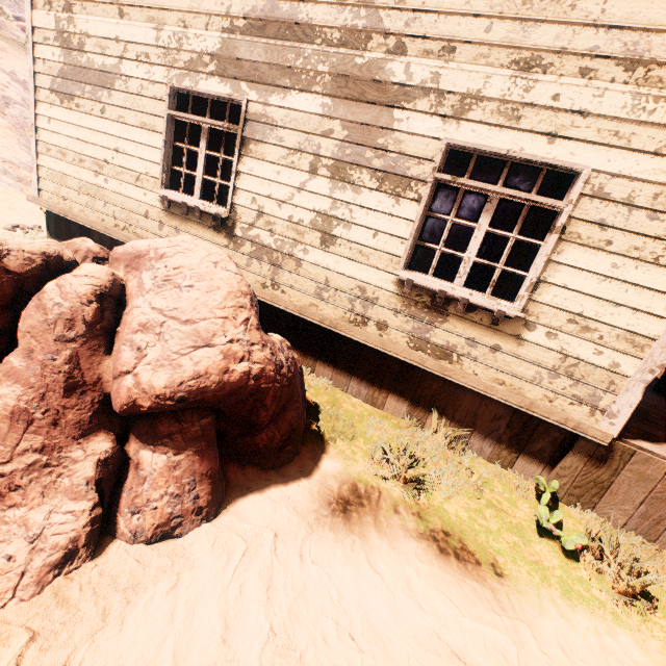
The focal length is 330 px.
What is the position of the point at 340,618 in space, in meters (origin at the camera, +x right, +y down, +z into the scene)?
(0.05, 1.86, 2.17)

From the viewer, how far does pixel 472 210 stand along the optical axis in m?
12.3

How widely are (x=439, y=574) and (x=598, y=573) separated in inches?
65.7

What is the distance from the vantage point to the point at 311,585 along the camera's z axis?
7.57 ft

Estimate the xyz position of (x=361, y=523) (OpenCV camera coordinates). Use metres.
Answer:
(0.25, 1.66, 2.90)

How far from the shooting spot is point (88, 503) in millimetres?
2162

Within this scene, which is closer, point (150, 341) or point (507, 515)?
point (150, 341)

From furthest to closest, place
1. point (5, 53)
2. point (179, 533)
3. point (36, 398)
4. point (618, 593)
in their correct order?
point (5, 53) → point (618, 593) → point (179, 533) → point (36, 398)

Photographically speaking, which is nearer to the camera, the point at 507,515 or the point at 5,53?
the point at 507,515

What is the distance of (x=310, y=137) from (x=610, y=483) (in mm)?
5246

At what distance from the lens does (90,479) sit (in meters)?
2.20

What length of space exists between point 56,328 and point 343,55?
3968mm

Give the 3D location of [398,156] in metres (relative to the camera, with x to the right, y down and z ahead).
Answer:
(0.74, -2.00, 3.77)

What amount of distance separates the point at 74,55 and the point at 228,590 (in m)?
7.74

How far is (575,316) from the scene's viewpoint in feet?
11.3

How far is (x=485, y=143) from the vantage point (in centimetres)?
340

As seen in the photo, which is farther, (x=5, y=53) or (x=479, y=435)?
(x=5, y=53)

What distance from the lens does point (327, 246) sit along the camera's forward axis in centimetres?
434

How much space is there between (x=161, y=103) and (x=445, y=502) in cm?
645

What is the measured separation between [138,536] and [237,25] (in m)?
5.58

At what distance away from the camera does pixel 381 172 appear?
3.88 metres

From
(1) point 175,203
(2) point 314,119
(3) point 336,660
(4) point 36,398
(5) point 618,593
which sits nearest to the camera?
(3) point 336,660

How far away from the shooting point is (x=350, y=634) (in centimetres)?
211
